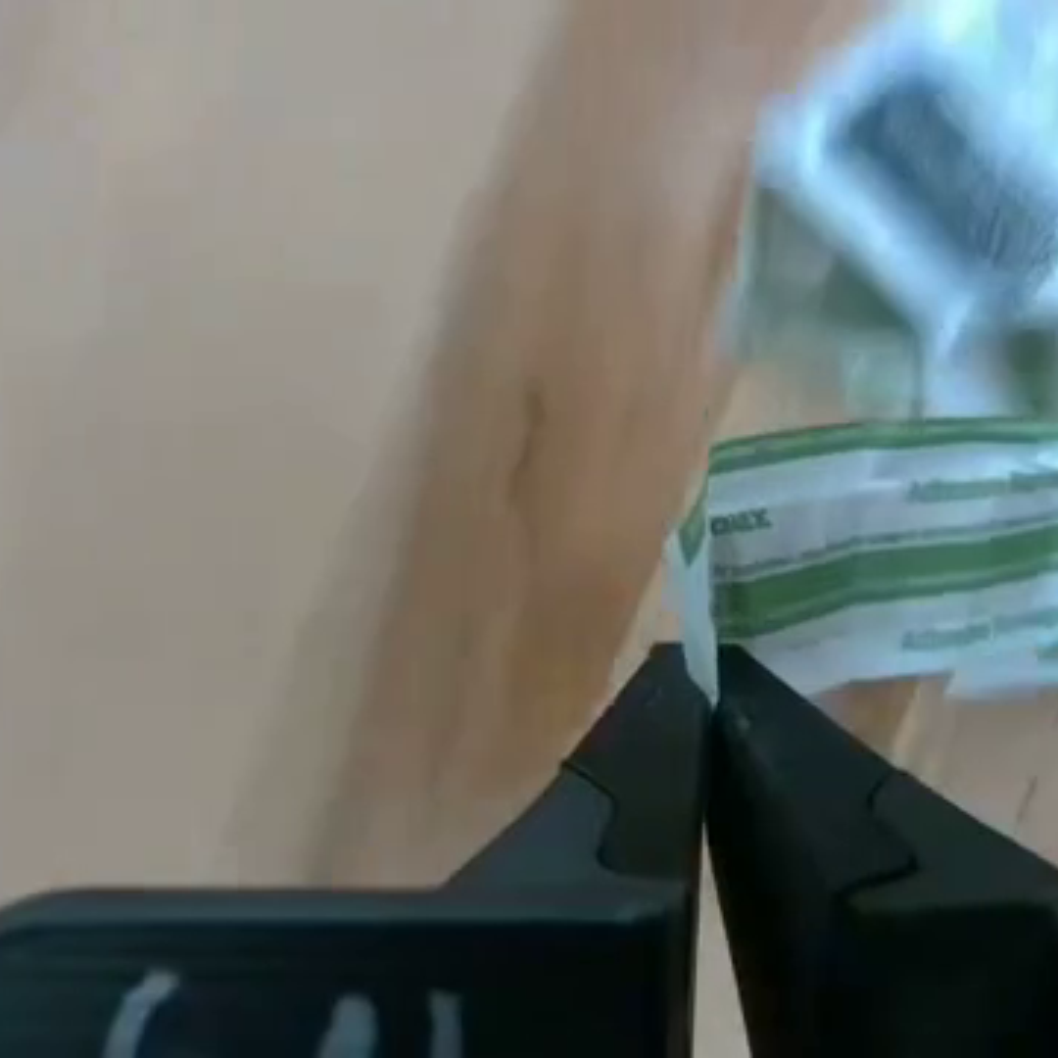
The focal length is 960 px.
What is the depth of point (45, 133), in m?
0.12
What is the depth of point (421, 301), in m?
0.13
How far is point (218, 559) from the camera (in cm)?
12.9
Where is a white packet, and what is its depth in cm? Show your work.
Pixel: (886, 548)
Edges: (878, 425), (902, 673)
Size in pixels = sqrt((902 - 878)**2 + (673 - 425)**2) = 249 px
Actual size ~ 3.6 cm
Distance from the camera = focal length * actual size / size in pixels = 960 * 3.6 / 249 = 13.9 cm
